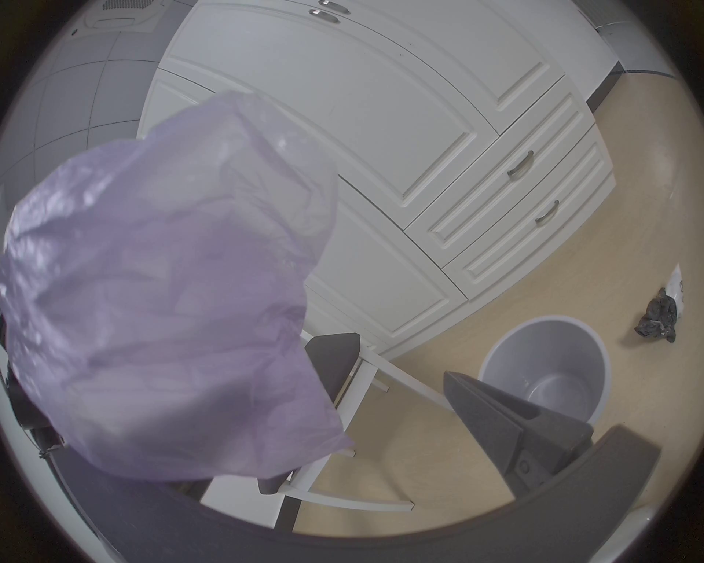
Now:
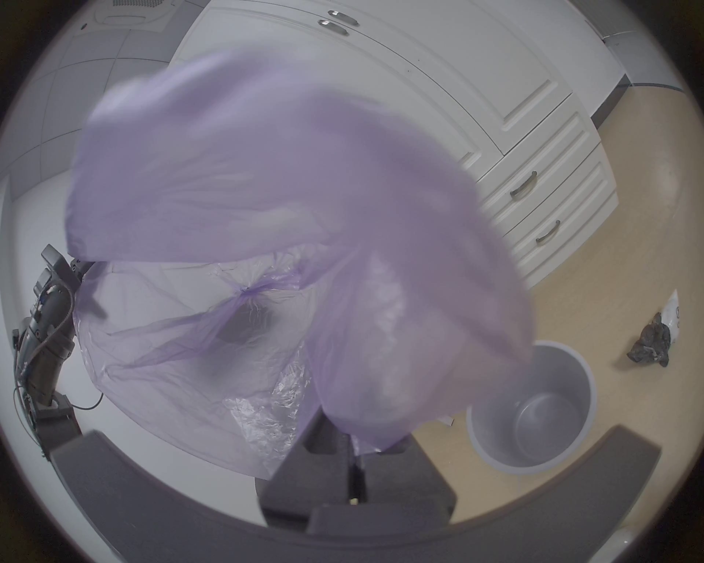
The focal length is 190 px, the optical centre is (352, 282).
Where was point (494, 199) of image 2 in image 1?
[492, 179]
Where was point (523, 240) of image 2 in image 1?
[522, 220]
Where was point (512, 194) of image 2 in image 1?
[509, 173]
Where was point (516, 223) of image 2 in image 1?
[514, 203]
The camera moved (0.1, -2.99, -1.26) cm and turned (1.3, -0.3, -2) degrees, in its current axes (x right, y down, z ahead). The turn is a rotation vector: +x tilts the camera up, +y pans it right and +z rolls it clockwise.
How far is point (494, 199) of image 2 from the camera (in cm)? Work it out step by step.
Match in image 1: (492, 179)
Lens distortion: too large to triangulate
Depth ≈ 43.4 cm
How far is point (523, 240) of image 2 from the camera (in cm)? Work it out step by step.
Match in image 1: (522, 220)
Lens distortion: too large to triangulate
Depth ≈ 46.3 cm
